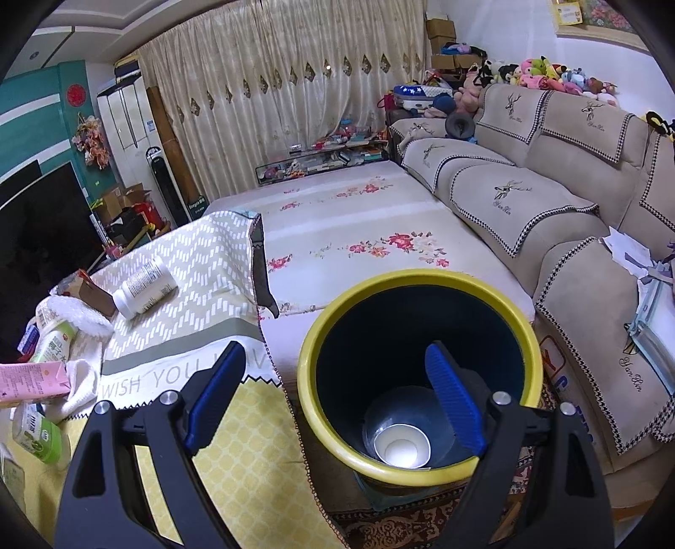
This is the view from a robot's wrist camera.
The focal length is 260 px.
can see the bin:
Yes
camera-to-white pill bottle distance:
24.6 centimeters
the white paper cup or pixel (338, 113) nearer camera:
The white paper cup
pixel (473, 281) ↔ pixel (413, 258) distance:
83.2 centimeters
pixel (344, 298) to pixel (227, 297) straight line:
12.8 centimeters
